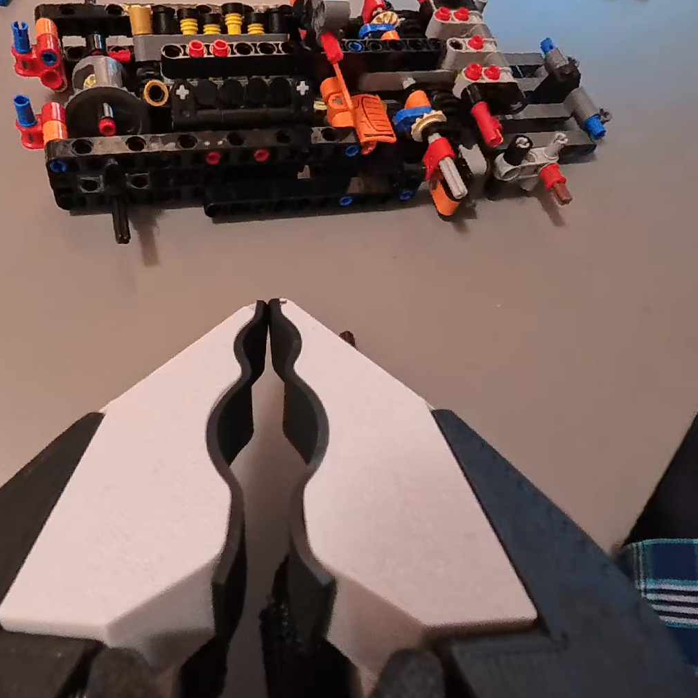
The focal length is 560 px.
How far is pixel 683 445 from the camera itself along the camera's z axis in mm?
222

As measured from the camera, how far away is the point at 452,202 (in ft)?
0.708

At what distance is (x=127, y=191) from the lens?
0.582 feet

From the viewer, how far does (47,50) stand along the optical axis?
176mm

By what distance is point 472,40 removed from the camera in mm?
219

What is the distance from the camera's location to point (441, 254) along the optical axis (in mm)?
220

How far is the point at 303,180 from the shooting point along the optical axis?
0.200m
